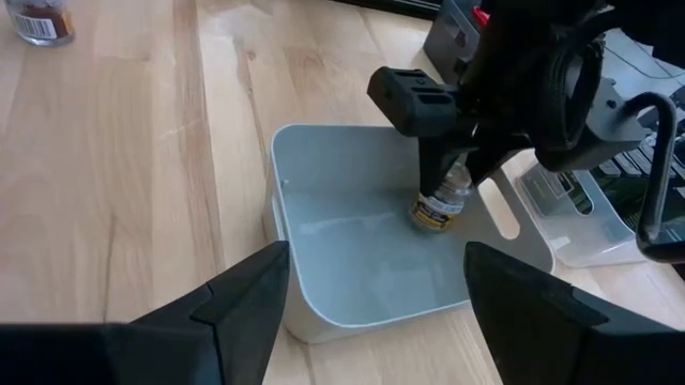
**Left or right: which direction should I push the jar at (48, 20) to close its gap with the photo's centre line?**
right

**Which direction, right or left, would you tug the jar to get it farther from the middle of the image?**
left

